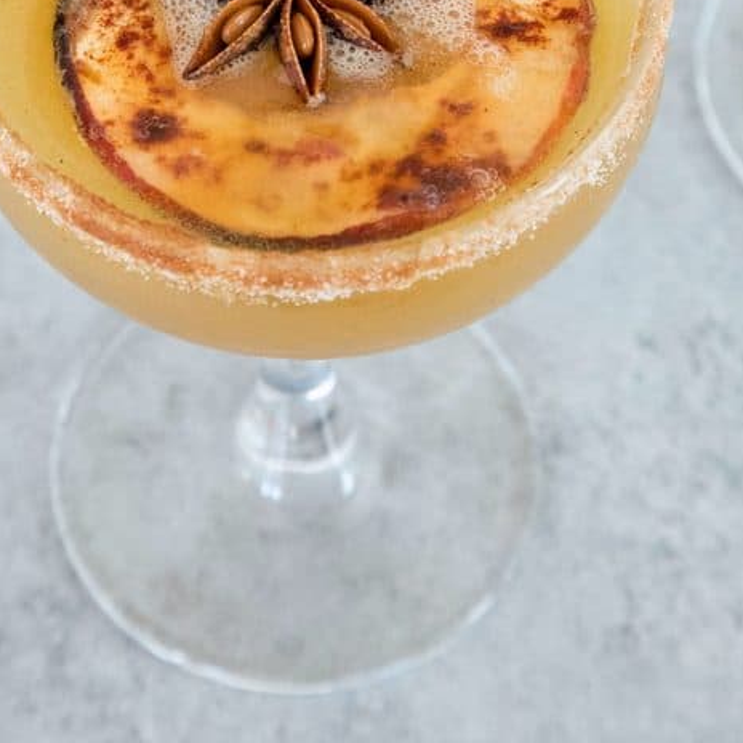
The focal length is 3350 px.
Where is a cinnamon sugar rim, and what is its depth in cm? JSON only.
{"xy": [284, 263], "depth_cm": 39.5}
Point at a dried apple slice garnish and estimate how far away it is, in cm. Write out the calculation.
Pixel: (317, 26)
Edge pixels: (61, 0), (588, 55)
Span in pixels = √((588 − 61)² + (55 − 0)²) = 530 px
True span ≈ 6.8 cm
Depth = focal length × true span ÷ span in pixels = 3350 × 6.8 ÷ 530 = 43.0 cm
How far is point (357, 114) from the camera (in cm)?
42.2
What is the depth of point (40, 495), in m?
0.50
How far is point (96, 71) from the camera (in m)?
0.42
